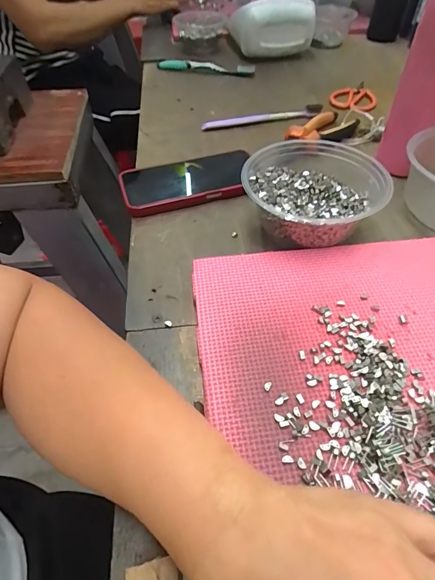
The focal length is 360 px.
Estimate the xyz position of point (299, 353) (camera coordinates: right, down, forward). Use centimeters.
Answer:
(6.1, 4.7, 26.6)

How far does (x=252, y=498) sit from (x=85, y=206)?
0.578 m

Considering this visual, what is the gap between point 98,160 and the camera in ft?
2.780

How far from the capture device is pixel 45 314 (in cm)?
25.0

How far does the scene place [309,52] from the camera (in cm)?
73.7

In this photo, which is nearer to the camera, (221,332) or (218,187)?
(221,332)

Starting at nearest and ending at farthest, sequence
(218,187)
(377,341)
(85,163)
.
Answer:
(377,341) < (218,187) < (85,163)

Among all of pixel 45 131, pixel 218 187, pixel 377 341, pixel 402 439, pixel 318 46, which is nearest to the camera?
pixel 402 439

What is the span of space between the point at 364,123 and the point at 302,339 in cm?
38.6

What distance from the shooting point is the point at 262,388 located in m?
0.250

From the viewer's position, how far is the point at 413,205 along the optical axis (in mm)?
405

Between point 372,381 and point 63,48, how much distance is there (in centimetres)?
98.8

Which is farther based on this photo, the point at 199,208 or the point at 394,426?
the point at 199,208

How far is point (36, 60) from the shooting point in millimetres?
895

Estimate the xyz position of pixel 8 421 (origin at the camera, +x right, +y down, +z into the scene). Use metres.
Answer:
(-0.587, 0.369, 1.002)

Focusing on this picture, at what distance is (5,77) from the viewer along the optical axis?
59.5 centimetres

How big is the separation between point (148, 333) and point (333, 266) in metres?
0.176

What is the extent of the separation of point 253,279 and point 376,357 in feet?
0.382

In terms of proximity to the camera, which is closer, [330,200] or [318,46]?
[330,200]

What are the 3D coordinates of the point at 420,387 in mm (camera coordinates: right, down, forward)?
(141, 68, 249)

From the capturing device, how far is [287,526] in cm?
14.4

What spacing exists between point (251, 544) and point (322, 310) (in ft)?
0.610

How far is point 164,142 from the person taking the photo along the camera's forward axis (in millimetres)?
524
